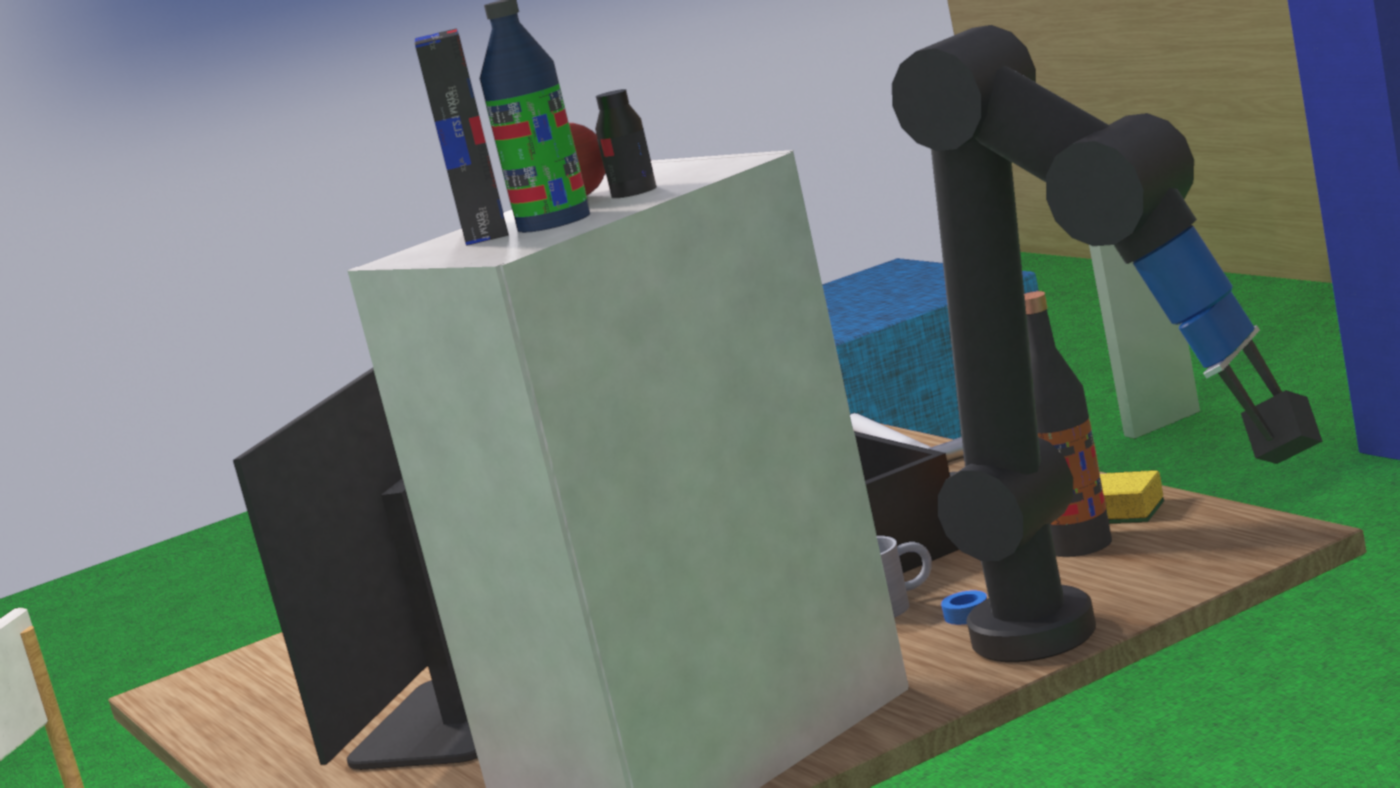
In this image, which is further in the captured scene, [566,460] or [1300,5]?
[1300,5]

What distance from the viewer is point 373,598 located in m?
2.377

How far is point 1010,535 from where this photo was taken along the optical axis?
227.6 cm

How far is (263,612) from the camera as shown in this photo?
6070 mm

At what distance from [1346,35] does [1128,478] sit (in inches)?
102.78

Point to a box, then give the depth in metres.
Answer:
(461,136), 2.045 metres

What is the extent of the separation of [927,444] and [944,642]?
0.740 m

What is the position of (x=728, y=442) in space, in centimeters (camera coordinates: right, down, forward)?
(2.7, 4.6, 212.4)

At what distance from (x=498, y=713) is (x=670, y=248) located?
47.5 cm

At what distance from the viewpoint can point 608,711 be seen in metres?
2.031

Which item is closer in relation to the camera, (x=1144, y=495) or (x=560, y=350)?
(x=560, y=350)

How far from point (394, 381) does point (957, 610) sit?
27.94 inches

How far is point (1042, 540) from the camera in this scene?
2314 mm

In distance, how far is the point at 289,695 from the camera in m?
2.716

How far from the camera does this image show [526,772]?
2.153m

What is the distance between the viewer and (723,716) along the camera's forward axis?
2128 millimetres

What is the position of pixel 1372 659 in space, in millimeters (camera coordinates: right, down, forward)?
(1258, 497, 4227)

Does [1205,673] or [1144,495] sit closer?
[1144,495]
